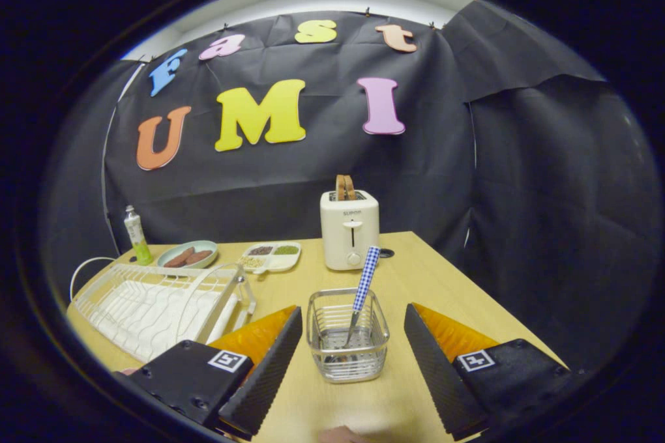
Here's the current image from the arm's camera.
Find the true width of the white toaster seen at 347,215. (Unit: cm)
11.9
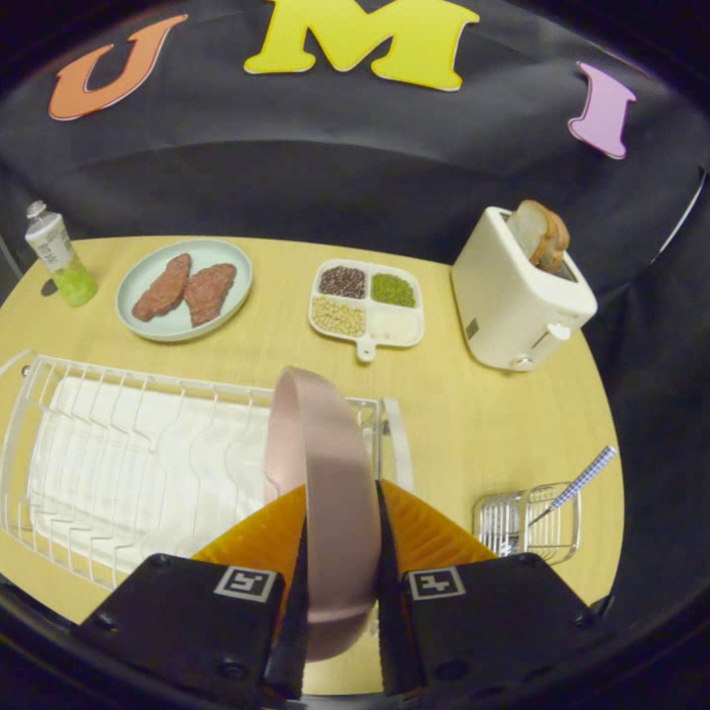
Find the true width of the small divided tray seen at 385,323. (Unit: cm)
17.1
